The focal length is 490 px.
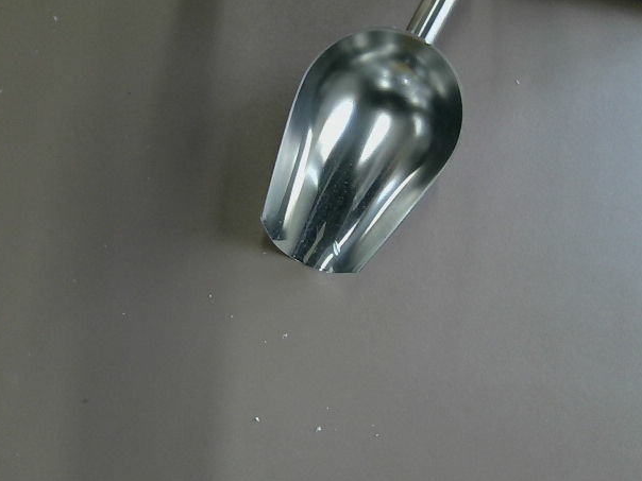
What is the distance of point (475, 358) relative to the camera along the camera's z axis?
32.1 centimetres

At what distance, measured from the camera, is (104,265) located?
1.010 ft

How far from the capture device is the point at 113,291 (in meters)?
0.308

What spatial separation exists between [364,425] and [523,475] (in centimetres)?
11.1

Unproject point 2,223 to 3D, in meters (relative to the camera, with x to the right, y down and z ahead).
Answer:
(-0.196, -0.010, 0.304)

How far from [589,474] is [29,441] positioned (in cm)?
35.9

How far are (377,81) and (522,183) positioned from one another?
120 millimetres

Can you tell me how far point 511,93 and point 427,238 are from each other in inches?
4.41

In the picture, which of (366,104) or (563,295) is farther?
(563,295)

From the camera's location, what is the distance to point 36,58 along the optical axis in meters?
0.306

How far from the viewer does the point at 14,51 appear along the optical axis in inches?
12.03

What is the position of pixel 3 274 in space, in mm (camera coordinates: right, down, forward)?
(-195, 21, 304)

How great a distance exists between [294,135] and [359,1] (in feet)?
0.357

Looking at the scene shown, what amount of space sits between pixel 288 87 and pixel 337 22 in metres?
0.054

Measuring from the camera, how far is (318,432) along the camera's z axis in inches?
12.38

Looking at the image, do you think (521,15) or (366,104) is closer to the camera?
(366,104)

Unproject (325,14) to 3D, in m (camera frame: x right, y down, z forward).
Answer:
(0.003, -0.147, 0.318)

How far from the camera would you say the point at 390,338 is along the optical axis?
31.8cm

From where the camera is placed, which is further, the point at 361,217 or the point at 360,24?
the point at 360,24

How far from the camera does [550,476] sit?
12.72 inches

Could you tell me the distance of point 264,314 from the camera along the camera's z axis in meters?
0.313
